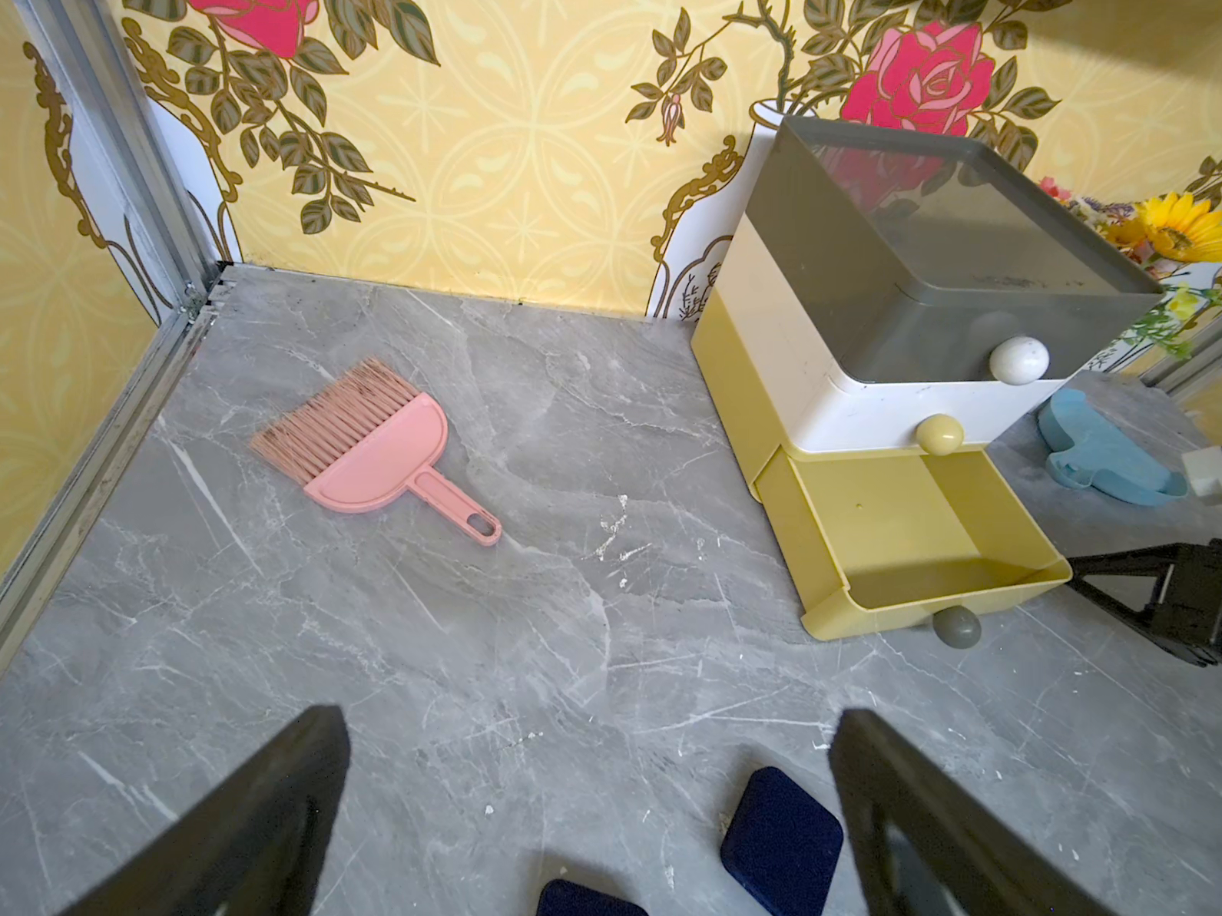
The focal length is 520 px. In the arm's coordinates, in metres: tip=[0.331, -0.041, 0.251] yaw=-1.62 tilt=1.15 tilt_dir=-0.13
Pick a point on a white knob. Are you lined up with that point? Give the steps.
White knob: at (1018, 358)
Where the gripper would land if lowered straight down: (504, 834)
Error right in the picture ≈ 0.275 m
Error up in the picture ≈ 0.208 m
Picture right, in the arm's axes = (cos(yaw), sin(yaw)) = (cos(-1.62), sin(-1.62)) = (-0.049, -0.999)
Picture up, in the arm's axes = (-sin(yaw), cos(yaw)) = (0.999, -0.049)
Move = error right × picture right + error up × picture up = 0.275 × (-0.049, -0.999) + 0.208 × (0.999, -0.049) = (0.194, -0.285) m
New position = tip + move = (0.331, -0.041) + (0.194, -0.285) = (0.525, -0.326) m
Distance to move = √(0.194² + (-0.285)²) = 0.345 m
Lined up (within 0.02 m)? 0.345 ≥ 0.02, so no
